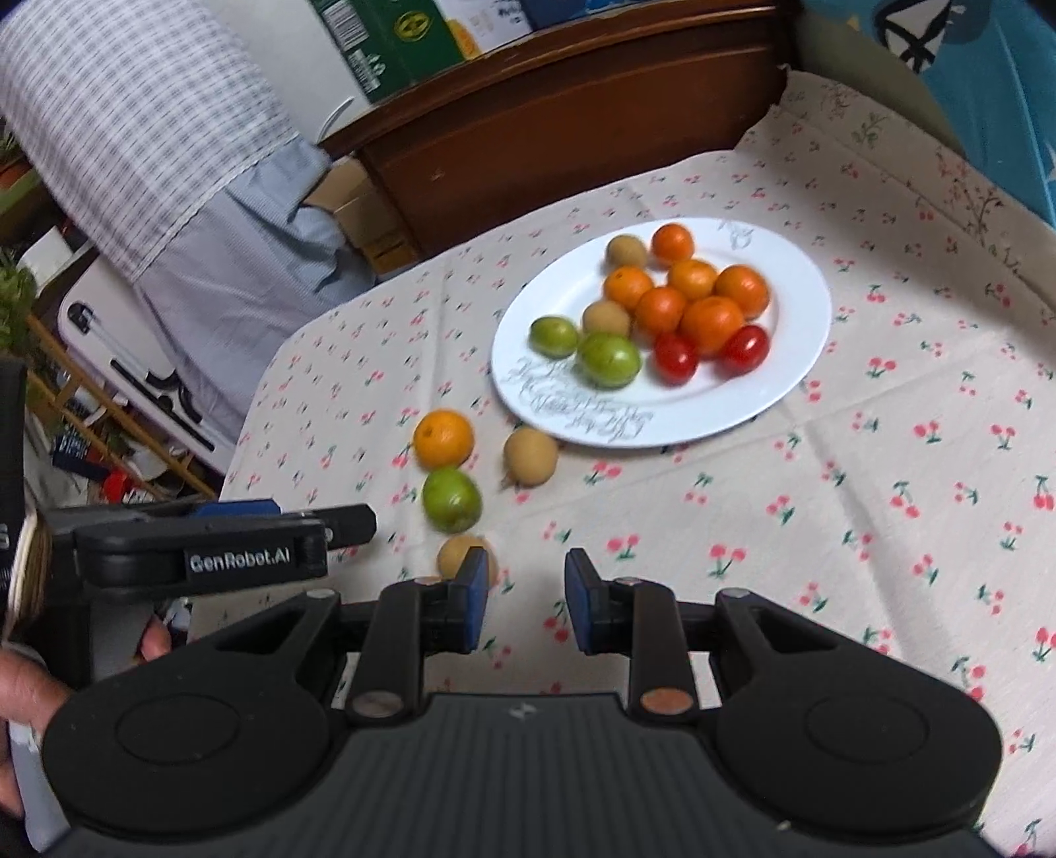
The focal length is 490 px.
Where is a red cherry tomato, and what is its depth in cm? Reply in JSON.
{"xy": [746, 350], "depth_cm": 21.3}
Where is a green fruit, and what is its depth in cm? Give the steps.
Position in the image: (453, 501)
Edges: (425, 512), (476, 487)
Size in the image = √((476 - 425)² + (512 - 487)²) = 57 px
True size ≈ 2.8 cm
Distance from the camera = focal length · true size / size in the image = 490 · 2.8 / 57 = 24.1 cm
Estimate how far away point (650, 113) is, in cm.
37.9
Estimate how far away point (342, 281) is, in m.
0.70
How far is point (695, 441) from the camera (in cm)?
21.9
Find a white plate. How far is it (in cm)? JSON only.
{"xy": [651, 412], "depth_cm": 22.9}
